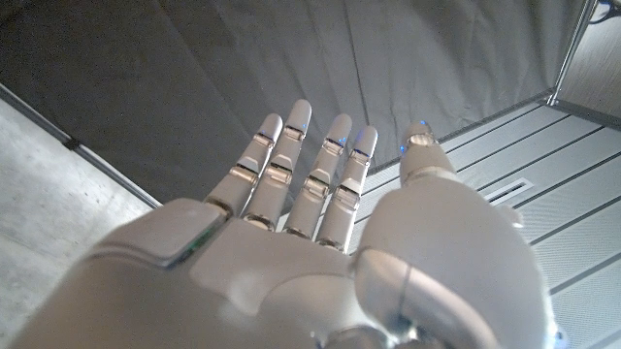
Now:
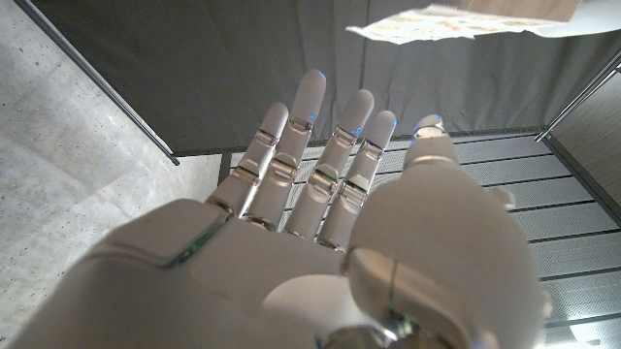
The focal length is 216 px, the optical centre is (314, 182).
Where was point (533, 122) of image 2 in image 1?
[538, 90]
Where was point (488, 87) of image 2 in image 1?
[481, 76]
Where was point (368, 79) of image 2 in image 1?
[371, 109]
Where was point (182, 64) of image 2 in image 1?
[212, 156]
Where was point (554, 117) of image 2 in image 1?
[556, 78]
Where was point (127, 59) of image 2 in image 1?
[167, 169]
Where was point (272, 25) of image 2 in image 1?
[280, 97]
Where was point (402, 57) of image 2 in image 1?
[395, 81]
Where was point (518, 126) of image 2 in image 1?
[526, 98]
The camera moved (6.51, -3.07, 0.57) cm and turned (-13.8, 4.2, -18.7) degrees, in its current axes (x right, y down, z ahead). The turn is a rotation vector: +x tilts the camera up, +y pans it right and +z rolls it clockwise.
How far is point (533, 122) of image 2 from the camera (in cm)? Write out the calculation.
In image 1: (538, 90)
Lens distortion: small, but non-square pixels can throw off triangulation
Estimated depth ≈ 87.8 cm
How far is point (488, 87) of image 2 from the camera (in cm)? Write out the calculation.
In image 1: (481, 76)
Lens distortion: small, but non-square pixels can throw off triangulation
Estimated depth ≈ 73.6 cm
